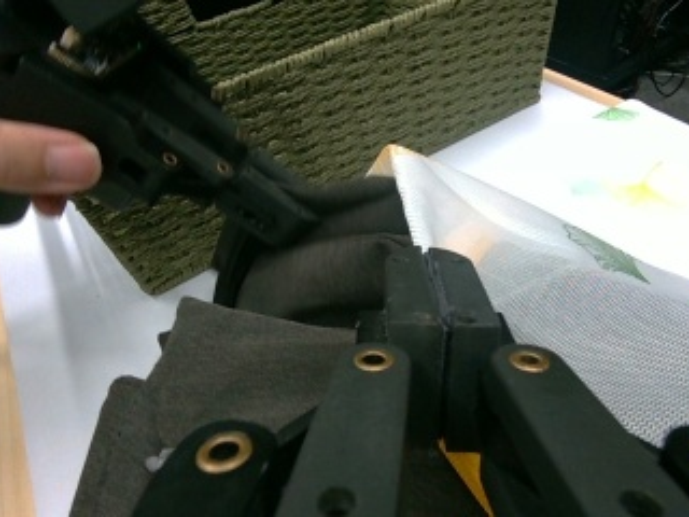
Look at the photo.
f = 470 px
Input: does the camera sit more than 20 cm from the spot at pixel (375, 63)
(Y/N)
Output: Y
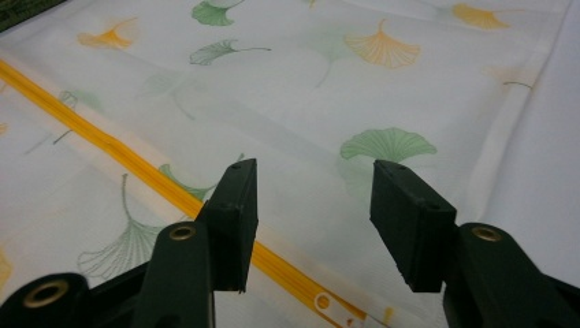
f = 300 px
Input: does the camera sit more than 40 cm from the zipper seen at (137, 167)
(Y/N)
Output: N
